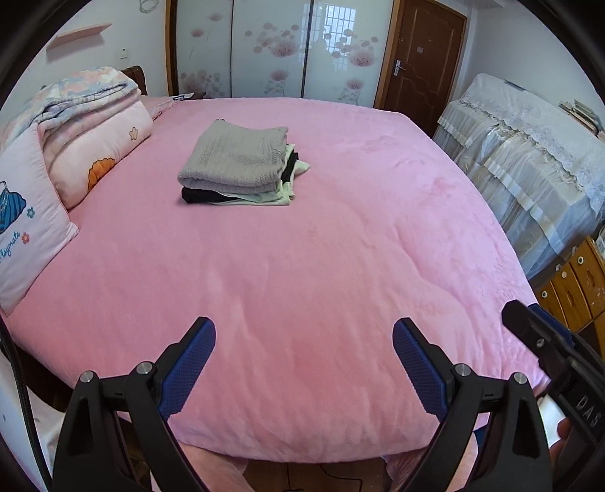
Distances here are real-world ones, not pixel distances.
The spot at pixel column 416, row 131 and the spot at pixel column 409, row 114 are 179.1 cm apart.
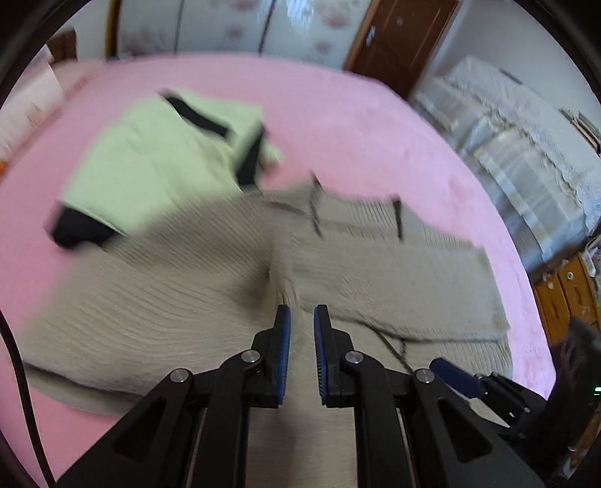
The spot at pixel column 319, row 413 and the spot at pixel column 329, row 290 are 11.6 cm apart.
